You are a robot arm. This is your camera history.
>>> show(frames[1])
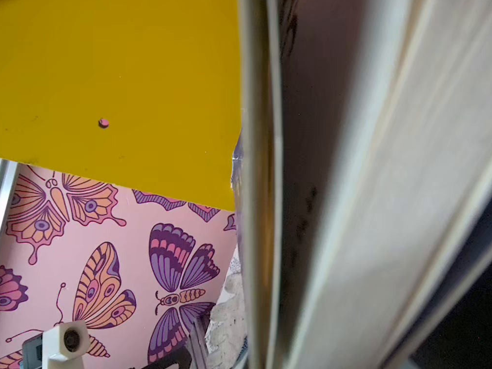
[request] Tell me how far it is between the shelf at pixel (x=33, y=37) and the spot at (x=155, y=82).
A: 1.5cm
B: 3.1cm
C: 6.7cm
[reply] C
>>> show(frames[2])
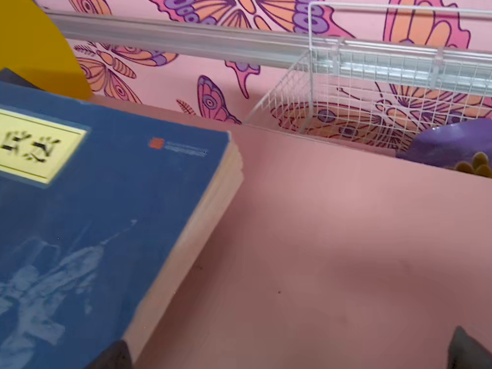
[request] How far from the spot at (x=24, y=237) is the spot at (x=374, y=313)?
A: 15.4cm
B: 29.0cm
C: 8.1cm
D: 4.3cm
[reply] A
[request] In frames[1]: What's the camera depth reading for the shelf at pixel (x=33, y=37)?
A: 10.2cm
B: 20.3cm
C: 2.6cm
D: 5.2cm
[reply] B
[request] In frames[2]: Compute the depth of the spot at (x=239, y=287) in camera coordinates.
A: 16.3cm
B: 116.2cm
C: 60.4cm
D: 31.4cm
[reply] A
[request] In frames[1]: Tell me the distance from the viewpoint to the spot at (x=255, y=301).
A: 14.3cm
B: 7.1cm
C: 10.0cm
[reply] B
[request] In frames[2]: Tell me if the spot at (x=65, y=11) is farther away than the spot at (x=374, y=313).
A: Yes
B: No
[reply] A
